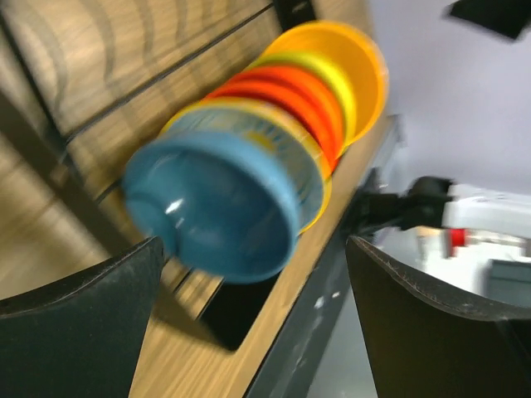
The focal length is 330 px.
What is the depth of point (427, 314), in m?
0.074
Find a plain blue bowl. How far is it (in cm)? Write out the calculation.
Position in the image: (205, 191)
Opposite edges: (126, 170), (297, 232)
Size in pixels = sqrt((297 - 126)^2 + (232 - 170)^2) = 182 px
True size: about 11.0 cm
Distance from the camera = focal length * true size / size in pixels = 330 * 11.0 / 182 = 19.9 cm
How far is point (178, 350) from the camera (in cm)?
27.5
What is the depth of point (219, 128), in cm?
19.0
